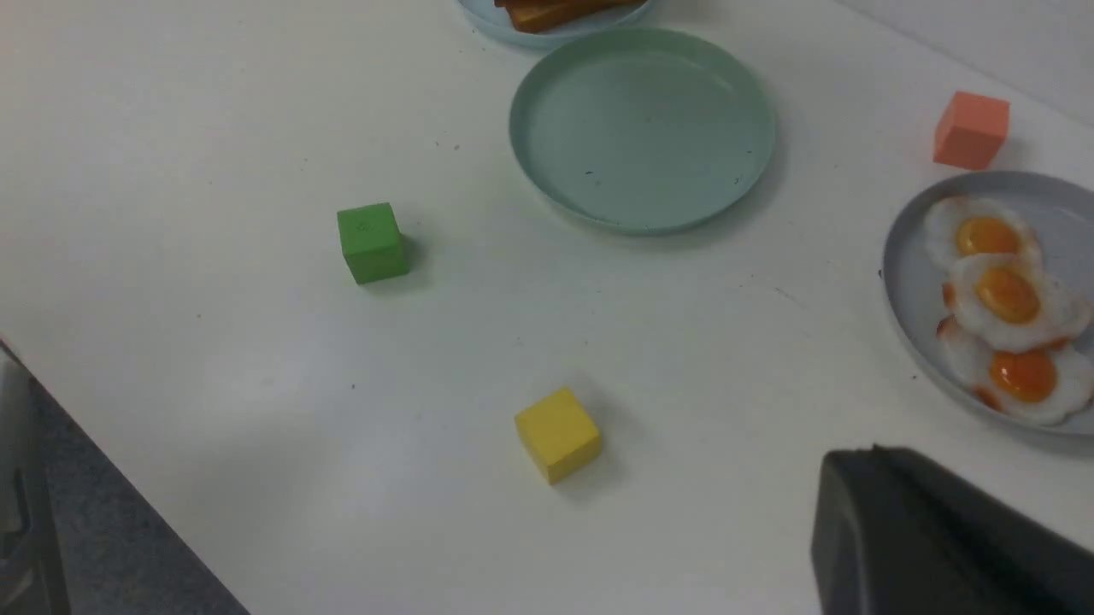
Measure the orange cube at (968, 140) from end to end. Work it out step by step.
True size: about 4.9 cm
Endpoints: (963, 167), (979, 94)
Size in the image = sqrt((979 - 963)^2 + (167 - 94)^2) = 75 px
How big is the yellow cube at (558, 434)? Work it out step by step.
True size: about 4.5 cm
Endpoints: (539, 402), (579, 468)
Size in the image = sqrt((579 - 539)^2 + (468 - 402)^2) = 77 px
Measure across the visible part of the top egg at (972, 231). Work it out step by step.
True size: about 6.9 cm
Endpoints: (927, 234), (1032, 229)
Size in the image = sqrt((1032 - 927)^2 + (234 - 229)^2) = 105 px
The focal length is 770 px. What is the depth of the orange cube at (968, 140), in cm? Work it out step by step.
Depth = focal length * true size / size in the image = 770 * 4.9 / 75 = 50.3 cm
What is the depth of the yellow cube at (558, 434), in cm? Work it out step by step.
Depth = focal length * true size / size in the image = 770 * 4.5 / 77 = 45.0 cm
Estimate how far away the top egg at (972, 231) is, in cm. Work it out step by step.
Depth = focal length * true size / size in the image = 770 * 6.9 / 105 = 50.6 cm
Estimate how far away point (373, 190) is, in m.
0.551
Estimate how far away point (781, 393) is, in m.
0.470
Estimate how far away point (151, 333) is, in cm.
50.0
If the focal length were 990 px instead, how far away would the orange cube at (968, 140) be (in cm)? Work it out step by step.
Depth = focal length * true size / size in the image = 990 * 4.9 / 75 = 64.7 cm
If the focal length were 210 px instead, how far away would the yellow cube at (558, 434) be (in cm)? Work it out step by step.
Depth = focal length * true size / size in the image = 210 * 4.5 / 77 = 12.3 cm
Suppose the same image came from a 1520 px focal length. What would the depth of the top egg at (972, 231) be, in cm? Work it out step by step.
Depth = focal length * true size / size in the image = 1520 * 6.9 / 105 = 99.9 cm
